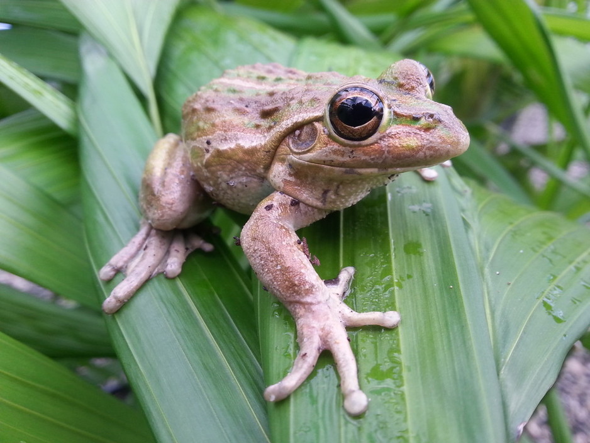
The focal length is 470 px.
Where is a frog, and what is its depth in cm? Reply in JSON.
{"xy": [287, 187], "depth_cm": 7.1}
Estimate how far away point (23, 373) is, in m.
0.07
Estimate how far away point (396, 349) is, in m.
0.06
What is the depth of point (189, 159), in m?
0.08
